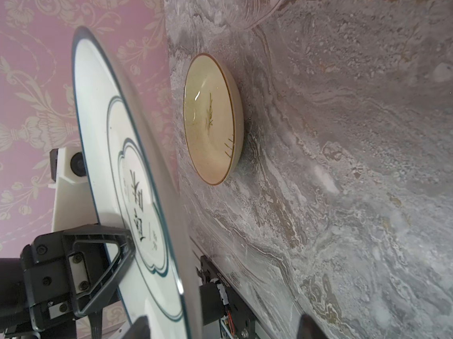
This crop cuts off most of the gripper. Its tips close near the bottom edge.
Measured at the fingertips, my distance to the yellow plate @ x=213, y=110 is 368 millimetres.
